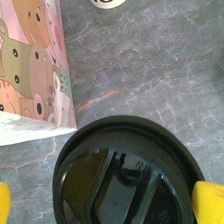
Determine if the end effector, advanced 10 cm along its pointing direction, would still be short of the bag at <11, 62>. no
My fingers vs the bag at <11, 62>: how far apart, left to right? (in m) 0.056 to the left
